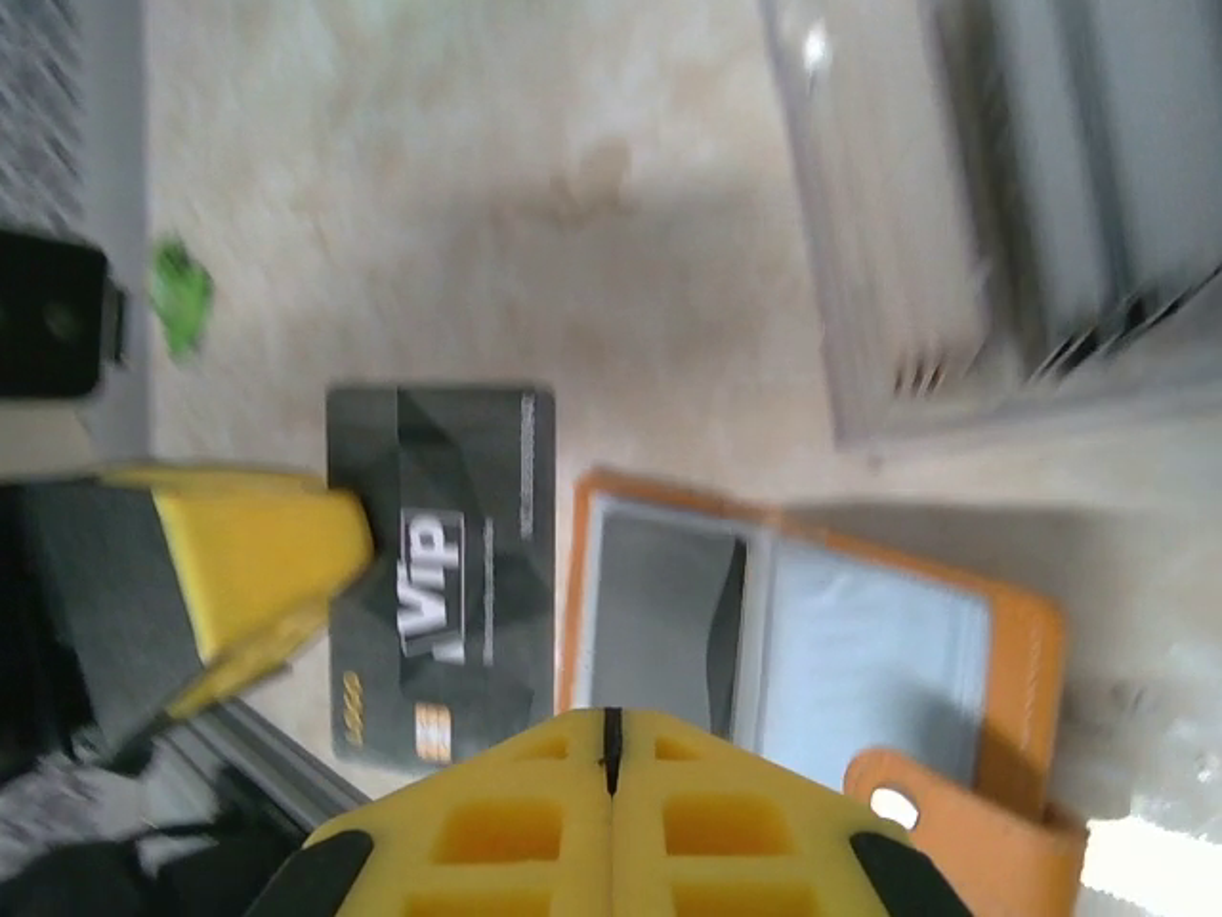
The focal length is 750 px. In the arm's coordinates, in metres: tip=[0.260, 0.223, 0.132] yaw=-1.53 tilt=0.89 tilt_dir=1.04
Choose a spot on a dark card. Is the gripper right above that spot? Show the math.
Dark card: pixel (459, 478)
Where the gripper would land: (953, 620)
Offset right in the image ≈ -0.066 m
Offset up in the image ≈ 0.033 m
Image right, in the arm's axes = (cos(yaw), sin(yaw)) = (cos(-1.53), sin(-1.53)) = (0.041, -0.999)
Image up, in the arm's axes = (-sin(yaw), cos(yaw)) = (0.999, 0.041)
Move = offset right × image right + offset up × image up = -0.066 × (0.041, -0.999) + 0.033 × (0.999, 0.041) = (0.030, 0.067) m
Target = tip + move = (0.260, 0.223) + (0.030, 0.067) = (0.290, 0.290) m
Length of the move = √(0.030² + 0.067²) = 0.073 m
Lined up (within 0.02 m)? 0.073 ≥ 0.02, so no
